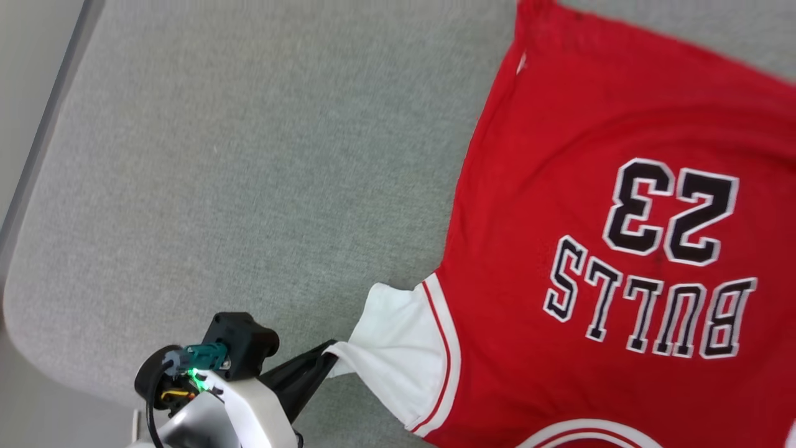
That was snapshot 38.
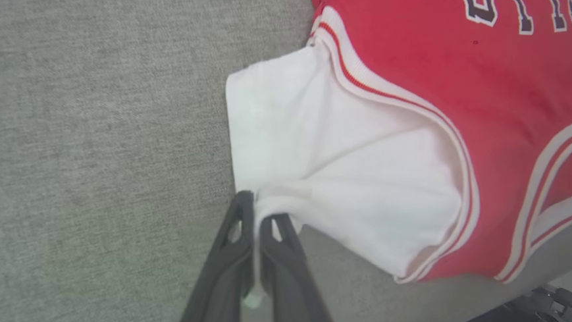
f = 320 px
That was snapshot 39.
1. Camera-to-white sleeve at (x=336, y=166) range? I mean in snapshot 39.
15.0 cm
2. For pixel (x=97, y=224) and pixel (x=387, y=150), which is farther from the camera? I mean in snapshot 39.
pixel (x=387, y=150)
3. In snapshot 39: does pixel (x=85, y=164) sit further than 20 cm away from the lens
no
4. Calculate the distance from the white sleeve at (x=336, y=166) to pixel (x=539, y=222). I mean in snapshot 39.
14.8 cm
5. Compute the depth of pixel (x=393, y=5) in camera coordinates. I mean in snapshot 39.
18.0 cm
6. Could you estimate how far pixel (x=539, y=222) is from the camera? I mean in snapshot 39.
20.3 cm
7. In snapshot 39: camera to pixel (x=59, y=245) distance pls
12.6 cm
